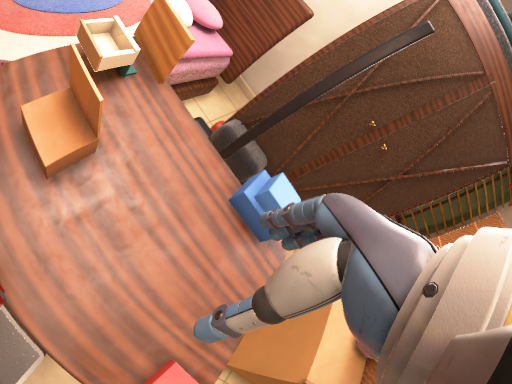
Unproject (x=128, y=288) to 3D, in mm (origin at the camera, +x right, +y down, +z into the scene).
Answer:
(-211, 160, 307)

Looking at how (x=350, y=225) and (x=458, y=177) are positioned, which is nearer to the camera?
(x=350, y=225)

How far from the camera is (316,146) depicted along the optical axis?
140.7 centimetres

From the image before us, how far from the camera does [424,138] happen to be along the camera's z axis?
3.431ft

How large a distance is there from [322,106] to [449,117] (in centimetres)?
80.0

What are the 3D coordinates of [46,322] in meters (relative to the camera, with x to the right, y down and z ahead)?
(-0.306, 0.191, 0.184)

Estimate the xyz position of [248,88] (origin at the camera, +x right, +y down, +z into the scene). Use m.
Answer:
(-0.082, -1.125, 2.264)

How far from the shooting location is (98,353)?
0.727ft

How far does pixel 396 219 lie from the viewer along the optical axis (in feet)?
7.178

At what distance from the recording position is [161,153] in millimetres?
449

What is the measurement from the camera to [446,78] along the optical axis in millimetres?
810

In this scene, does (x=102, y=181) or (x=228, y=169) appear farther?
(x=228, y=169)

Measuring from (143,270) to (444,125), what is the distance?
1.521m

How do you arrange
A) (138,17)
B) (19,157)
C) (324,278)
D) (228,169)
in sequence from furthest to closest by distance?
(138,17)
(228,169)
(19,157)
(324,278)

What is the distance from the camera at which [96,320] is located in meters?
0.245

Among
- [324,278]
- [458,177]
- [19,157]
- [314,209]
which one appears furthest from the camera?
[458,177]

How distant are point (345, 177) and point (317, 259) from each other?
4.819ft

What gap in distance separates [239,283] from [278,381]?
775 mm

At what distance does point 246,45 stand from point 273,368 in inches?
83.90

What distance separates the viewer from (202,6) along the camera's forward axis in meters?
1.122

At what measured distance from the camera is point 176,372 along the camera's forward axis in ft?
0.902

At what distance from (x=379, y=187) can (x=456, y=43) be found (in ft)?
3.476

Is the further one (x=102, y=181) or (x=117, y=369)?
(x=102, y=181)
